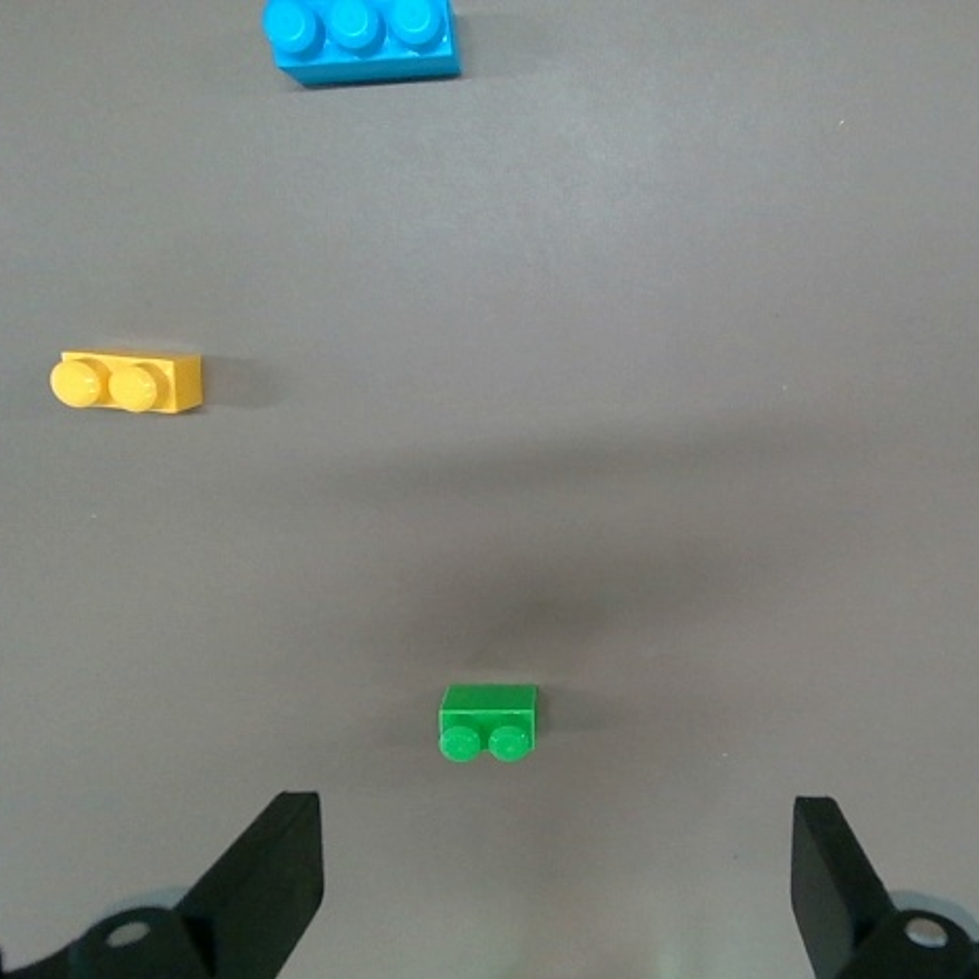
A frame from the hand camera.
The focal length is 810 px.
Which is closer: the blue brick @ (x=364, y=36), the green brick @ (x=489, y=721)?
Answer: The blue brick sits closer.
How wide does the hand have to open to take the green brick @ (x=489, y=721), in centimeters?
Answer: It's about 6.5 cm across.
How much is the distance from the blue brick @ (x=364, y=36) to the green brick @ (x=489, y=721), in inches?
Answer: Around 16.2 in, point to point.
